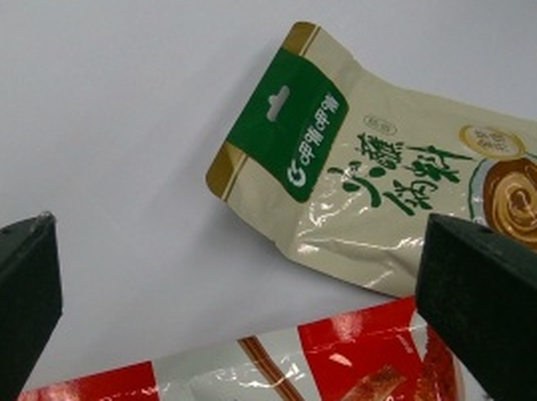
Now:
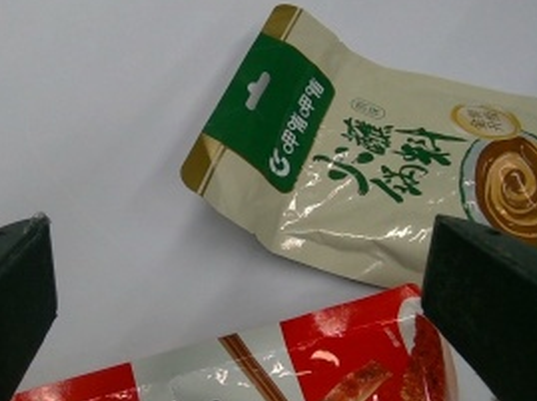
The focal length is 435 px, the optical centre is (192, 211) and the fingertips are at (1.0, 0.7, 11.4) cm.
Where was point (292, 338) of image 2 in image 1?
[309, 341]
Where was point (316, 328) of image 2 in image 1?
[333, 332]
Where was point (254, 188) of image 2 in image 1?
[273, 197]
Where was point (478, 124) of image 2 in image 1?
[485, 144]
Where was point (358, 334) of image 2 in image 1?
[372, 340]
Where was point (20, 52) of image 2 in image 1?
[37, 53]
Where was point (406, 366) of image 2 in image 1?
[419, 371]
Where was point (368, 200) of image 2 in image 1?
[380, 212]
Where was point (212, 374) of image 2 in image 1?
[231, 374]
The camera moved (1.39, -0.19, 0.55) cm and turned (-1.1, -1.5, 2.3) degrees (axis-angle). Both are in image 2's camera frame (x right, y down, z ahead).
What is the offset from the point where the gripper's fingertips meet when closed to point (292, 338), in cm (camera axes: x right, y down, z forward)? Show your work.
Same point in image 1: (309, 341)
Lens distortion: small
Corrected for the turn = (309, 341) rotated by (1.1, 1.5, -2.3) degrees = (326, 328)
Parallax in x = 326 - 292 = 34 px
Pixels from centre = 326 - 192 = 134 px
Depth = (focal length * move right - pixels from centre * move ahead) / parallax = (435 * 1.39 - 134 * 0.55) / 34 = (604.65 - 73.7) / 34 = 530.95 / 34 = 15.6 cm
Right of the camera = (x - centre x) * depth / focal length = (292 - 192) * 15.6 / 435 = 3.6 cm
Down from the camera = (y - centre y) * depth / focal length = (338 - 211) * 15.6 / 435 = 4.6 cm
Offset = (right, down, depth) - fingertips = (3.6, 4.6, 15.6) - (1.0, 0.7, 11.4) = (2.6, 3.9, 4.2) cm
Would closing now pinch that exact spot? no
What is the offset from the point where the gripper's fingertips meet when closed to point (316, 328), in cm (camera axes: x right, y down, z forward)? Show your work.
Same point in image 1: (333, 332)
Lens distortion: small
Corrected for the turn = (333, 332) rotated by (1.1, 1.5, -2.3) degrees = (350, 318)
Parallax in x = 350 - 316 = 34 px
Pixels from centre = 350 - 192 = 158 px
Depth = (focal length * move right - pixels from centre * move ahead) / parallax = (435 * 1.39 - 158 * 0.55) / 34 = (604.65 - 86.9) / 34 = 517.75 / 34 = 15.2 cm
Right of the camera = (x - centre x) * depth / focal length = (316 - 192) * 15.2 / 435 = 4.3 cm
Down from the camera = (y - centre y) * depth / focal length = (328 - 211) * 15.2 / 435 = 4.1 cm
Offset = (right, down, depth) - fingertips = (4.3, 4.1, 15.2) - (1.0, 0.7, 11.4) = (3.3, 3.4, 3.8) cm
Would closing now pinch that exact spot? no
